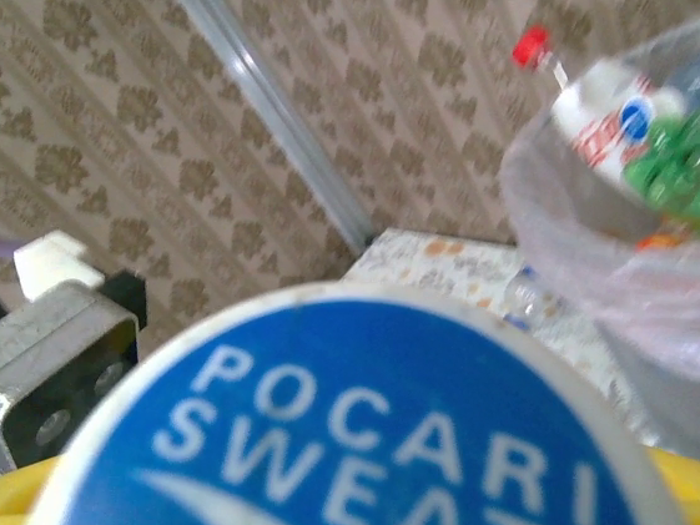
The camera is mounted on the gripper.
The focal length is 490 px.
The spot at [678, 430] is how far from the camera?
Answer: Roughly 15.3 in from the viewpoint.
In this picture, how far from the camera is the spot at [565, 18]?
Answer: About 17.1 in from the camera.
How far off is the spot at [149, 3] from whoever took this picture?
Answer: Estimated at 27.6 in.
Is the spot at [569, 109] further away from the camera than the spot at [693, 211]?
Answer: yes
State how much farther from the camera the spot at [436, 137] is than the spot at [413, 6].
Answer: 5.3 in.
